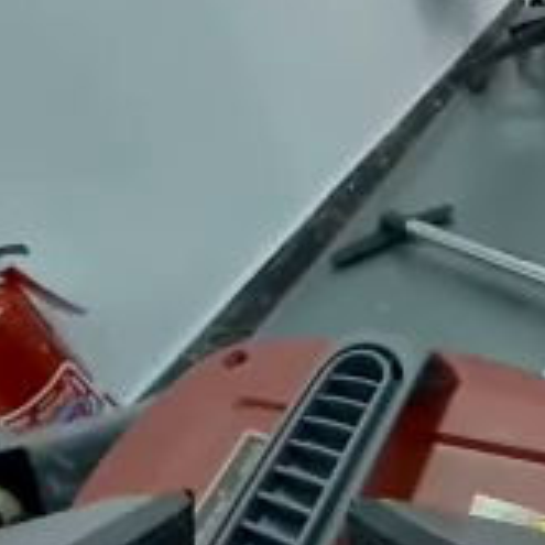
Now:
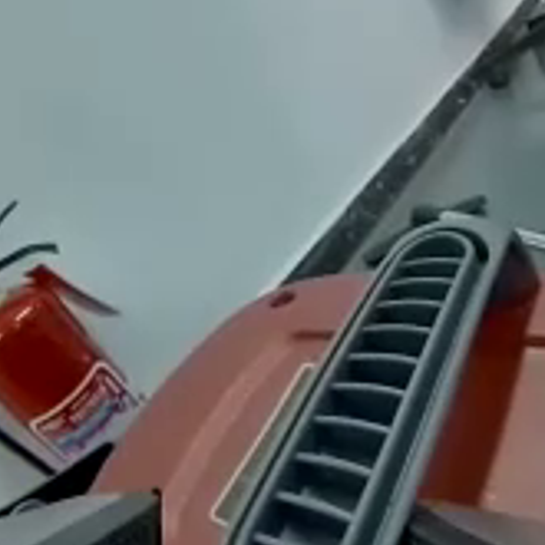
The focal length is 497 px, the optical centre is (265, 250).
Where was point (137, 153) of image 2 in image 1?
[110, 152]
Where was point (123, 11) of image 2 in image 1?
[104, 7]
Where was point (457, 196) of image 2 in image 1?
[424, 204]
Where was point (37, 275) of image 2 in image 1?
[8, 276]
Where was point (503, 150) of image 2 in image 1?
[476, 157]
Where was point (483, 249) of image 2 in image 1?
[399, 369]
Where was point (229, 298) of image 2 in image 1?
[196, 296]
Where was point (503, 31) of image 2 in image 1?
[486, 34]
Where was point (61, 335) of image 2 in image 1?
[29, 336]
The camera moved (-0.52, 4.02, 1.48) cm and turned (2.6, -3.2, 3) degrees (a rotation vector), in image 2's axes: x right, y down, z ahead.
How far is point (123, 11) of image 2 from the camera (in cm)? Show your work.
Same point in image 1: (104, 7)
Lens distortion: too large to triangulate
Estimated depth ≈ 67.8 cm
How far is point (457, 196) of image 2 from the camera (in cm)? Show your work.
Same point in image 1: (424, 204)
Lens distortion: too large to triangulate
Estimated depth ≈ 103.0 cm
